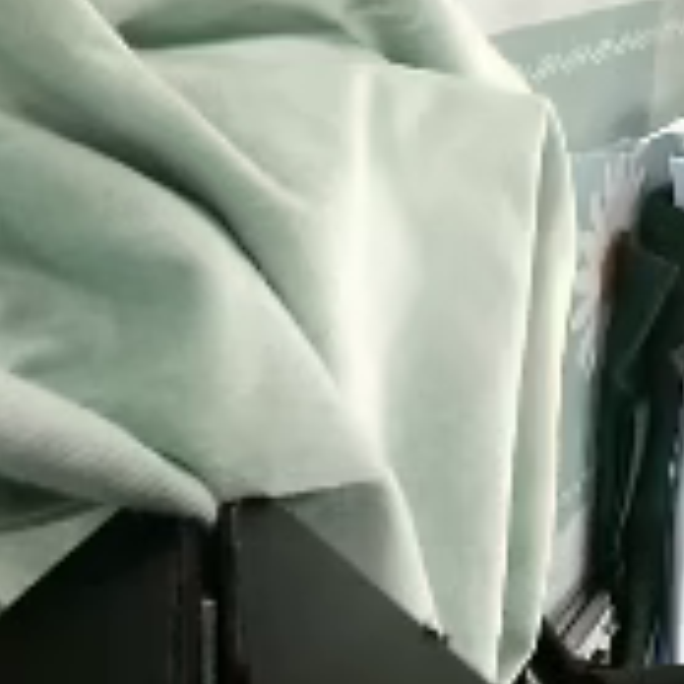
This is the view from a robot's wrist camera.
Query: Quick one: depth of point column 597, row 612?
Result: Around 669 mm.
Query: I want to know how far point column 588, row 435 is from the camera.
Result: Estimated at 610 mm.
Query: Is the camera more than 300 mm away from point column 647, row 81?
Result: yes
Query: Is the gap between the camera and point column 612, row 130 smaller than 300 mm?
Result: no
